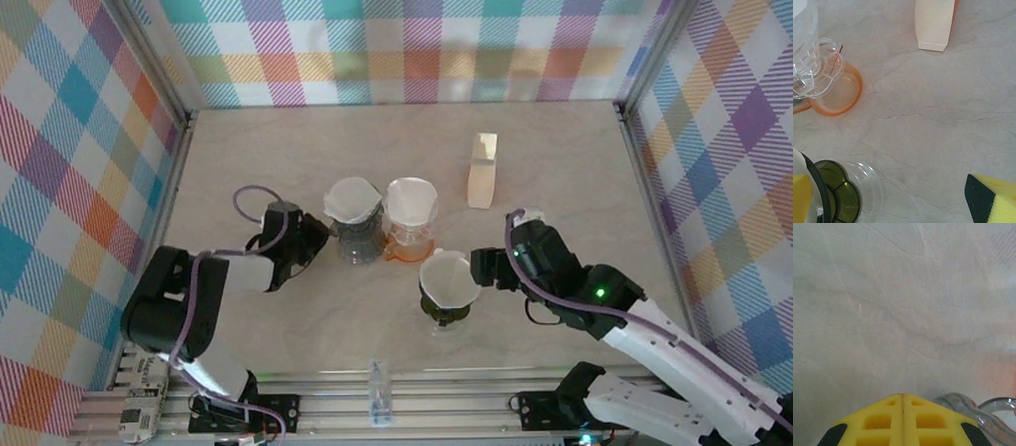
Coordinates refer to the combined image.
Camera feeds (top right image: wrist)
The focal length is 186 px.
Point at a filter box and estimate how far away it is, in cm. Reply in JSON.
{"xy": [935, 23], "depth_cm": 29.9}
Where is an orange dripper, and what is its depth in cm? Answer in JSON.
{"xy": [833, 89], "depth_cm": 34.9}
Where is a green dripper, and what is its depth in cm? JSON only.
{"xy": [838, 196], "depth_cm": 18.6}
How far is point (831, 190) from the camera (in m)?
0.189
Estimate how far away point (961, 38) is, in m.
0.329
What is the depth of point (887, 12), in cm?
38.2
